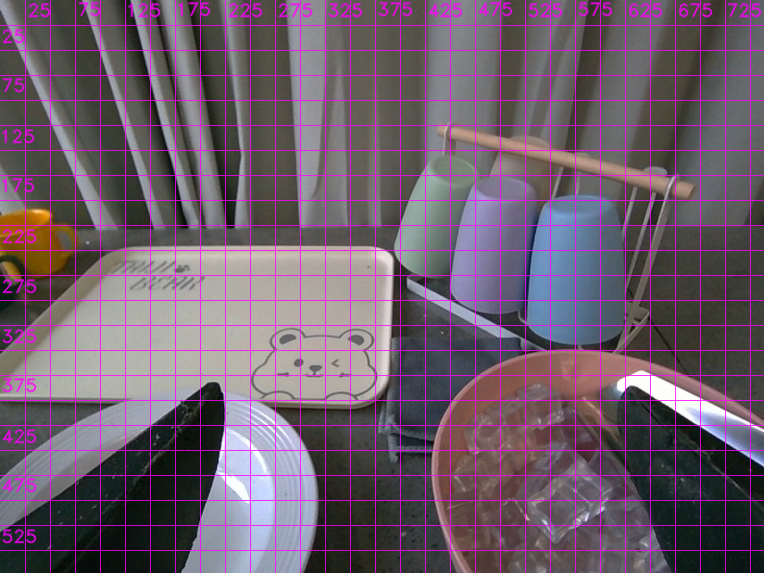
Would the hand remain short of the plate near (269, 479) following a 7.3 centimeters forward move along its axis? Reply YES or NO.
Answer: YES
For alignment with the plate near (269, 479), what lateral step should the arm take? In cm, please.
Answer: left 8.4
